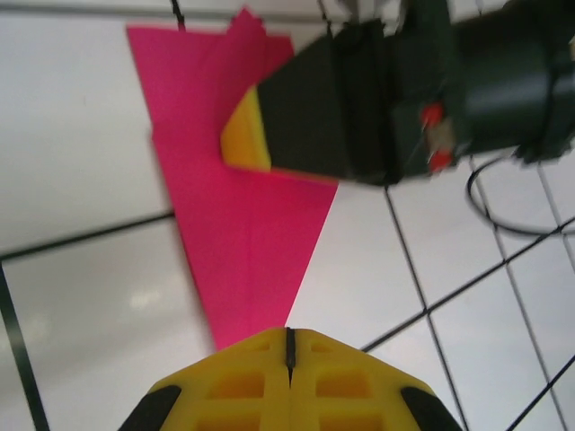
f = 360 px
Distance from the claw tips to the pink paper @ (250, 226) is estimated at 9.1 centimetres.
